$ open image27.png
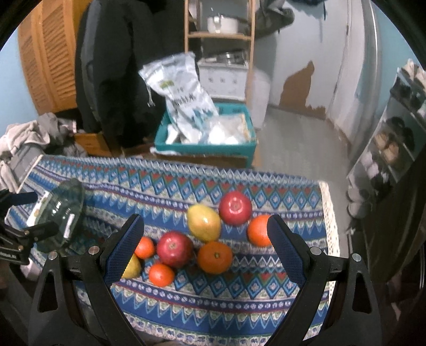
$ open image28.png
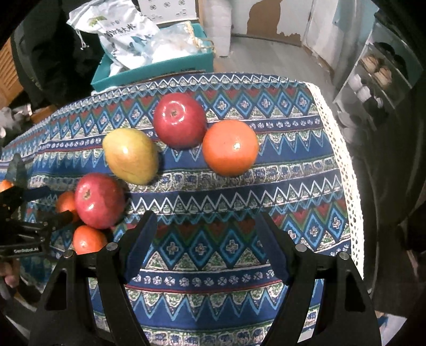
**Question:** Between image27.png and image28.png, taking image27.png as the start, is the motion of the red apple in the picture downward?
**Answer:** no

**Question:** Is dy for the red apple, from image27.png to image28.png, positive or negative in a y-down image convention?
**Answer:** negative

